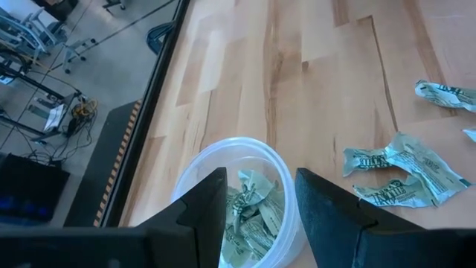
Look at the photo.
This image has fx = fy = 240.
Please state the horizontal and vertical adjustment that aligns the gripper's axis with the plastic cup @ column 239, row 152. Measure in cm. left: 1.1cm / down: 2.4cm
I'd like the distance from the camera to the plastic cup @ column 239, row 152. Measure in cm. 19.6cm
